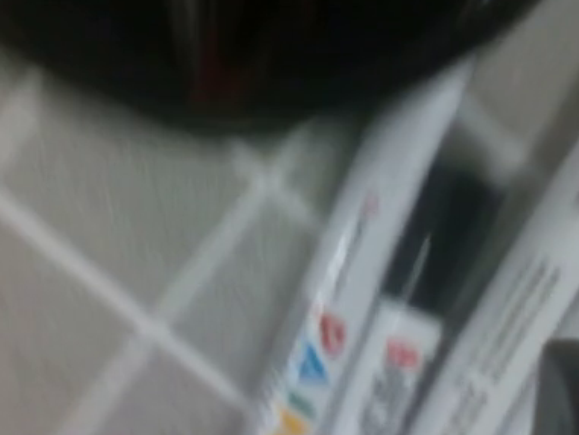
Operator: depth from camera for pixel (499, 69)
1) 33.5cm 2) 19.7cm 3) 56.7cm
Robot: 2
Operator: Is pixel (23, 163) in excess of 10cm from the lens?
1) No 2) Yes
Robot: 2
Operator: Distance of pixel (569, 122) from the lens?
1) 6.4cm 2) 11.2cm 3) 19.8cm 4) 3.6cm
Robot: 3
